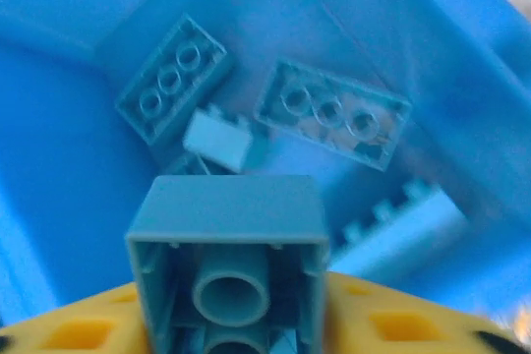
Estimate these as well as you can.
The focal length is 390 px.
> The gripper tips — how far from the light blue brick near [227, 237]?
3.8 cm.
